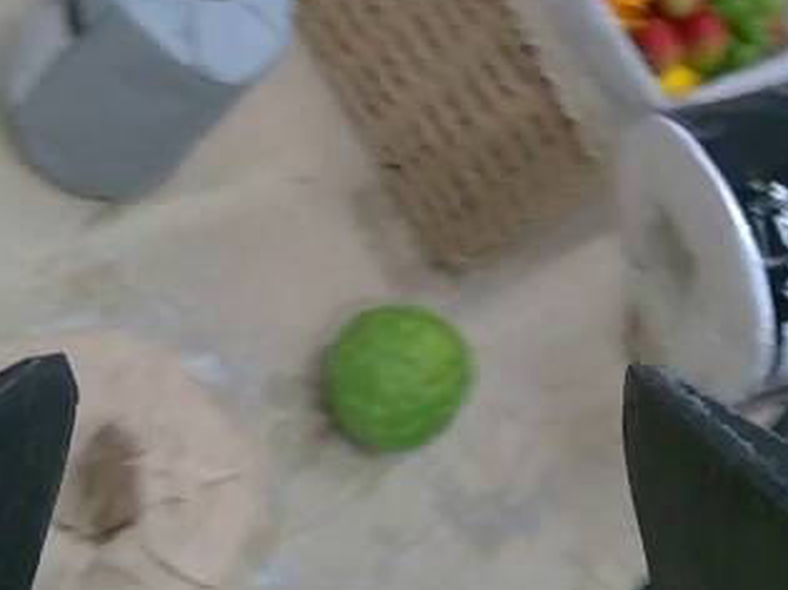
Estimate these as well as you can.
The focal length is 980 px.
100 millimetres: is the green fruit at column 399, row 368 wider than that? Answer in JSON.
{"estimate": false}
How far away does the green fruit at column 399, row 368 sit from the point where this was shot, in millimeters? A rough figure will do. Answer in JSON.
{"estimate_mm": 473}
